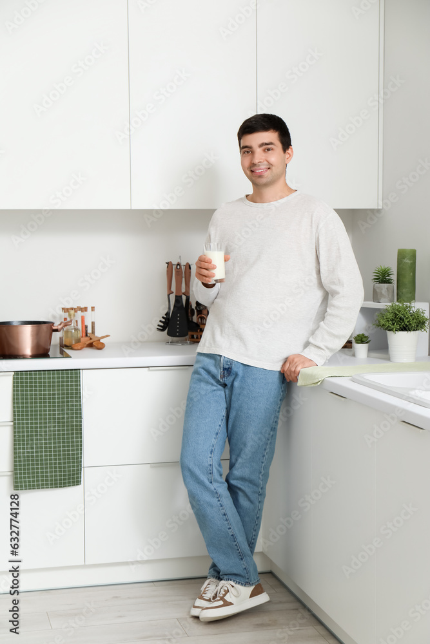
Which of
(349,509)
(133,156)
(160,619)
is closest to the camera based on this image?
(349,509)

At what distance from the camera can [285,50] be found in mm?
2631

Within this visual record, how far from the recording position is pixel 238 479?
217cm

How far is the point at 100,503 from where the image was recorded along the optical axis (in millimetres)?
2406

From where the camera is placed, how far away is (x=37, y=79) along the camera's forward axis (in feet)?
8.09

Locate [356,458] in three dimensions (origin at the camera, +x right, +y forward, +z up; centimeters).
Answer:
(38, 177, -36)

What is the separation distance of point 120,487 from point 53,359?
1.72 feet

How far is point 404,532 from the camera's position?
1539 mm

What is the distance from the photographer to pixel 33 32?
245 centimetres

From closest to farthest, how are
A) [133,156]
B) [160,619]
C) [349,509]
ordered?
[349,509] < [160,619] < [133,156]

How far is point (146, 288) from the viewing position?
9.66ft

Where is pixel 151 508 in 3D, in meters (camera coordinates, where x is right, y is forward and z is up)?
(-0.23, 2.45, -0.69)

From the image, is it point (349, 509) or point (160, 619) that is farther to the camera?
point (160, 619)

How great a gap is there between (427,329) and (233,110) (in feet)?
3.69

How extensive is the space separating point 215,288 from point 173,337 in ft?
1.98

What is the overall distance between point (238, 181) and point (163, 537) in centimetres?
140

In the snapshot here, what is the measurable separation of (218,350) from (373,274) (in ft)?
3.40

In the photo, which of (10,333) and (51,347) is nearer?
(10,333)

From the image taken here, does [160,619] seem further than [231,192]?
No

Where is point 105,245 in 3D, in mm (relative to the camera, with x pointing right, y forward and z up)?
(-476, 2896, 335)

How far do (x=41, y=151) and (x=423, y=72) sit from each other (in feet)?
4.76

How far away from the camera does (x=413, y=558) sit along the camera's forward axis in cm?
149

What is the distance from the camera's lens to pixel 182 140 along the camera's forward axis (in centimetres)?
259
